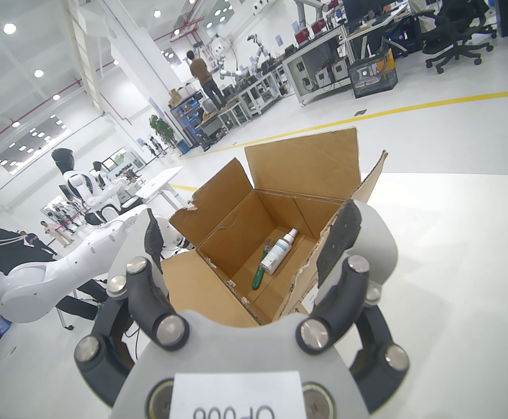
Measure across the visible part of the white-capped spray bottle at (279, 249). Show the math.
Physical size ≈ 14.0 cm
Edges: (265, 270), (295, 229)
Size in the image = sqrt((295 - 265)^2 + (270 - 229)^2) = 51 px
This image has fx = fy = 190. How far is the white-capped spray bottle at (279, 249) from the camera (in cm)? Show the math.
Depth = focal length * physical size / size in the image = 190 * 14.0 / 51 = 52.2 cm
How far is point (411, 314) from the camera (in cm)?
28.1
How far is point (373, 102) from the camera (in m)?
2.201
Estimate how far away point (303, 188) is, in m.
0.386
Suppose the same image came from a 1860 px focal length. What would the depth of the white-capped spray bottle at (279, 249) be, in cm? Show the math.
Depth = focal length * physical size / size in the image = 1860 * 14.0 / 51 = 510.6 cm
